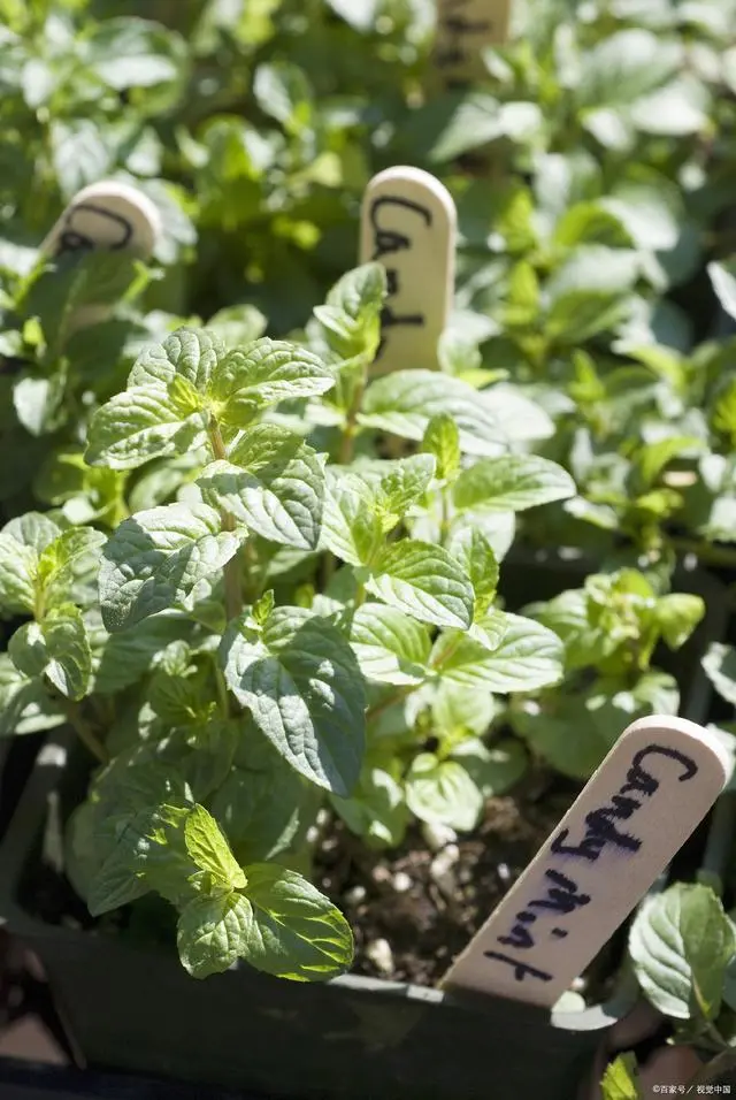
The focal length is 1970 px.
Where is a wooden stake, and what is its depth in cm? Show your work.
Location: (411, 261)
Edges: (406, 167), (415, 365)
Span in the image = sqrt((415 - 406)^2 + (365 - 167)^2) = 198 px
Real span: about 3.7 cm
Depth = focal length * real span / span in the image = 1970 * 3.7 / 198 = 36.8 cm
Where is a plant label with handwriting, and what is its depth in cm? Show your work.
Location: (596, 862)
Edges: (488, 993), (704, 731)
Span in the image = sqrt((704 - 488)^2 + (993 - 731)^2) = 340 px
Real span: about 5.3 cm
Depth = focal length * real span / span in the image = 1970 * 5.3 / 340 = 30.7 cm
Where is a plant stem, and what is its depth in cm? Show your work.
Location: (228, 525)
Edges: (214, 419), (237, 617)
Span in the image = sqrt((237 - 214)^2 + (617 - 419)^2) = 199 px
Real span: about 3.2 cm
Depth = focal length * real span / span in the image = 1970 * 3.2 / 199 = 31.7 cm
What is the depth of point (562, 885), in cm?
31.3
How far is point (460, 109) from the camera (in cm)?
44.7
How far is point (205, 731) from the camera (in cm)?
32.5
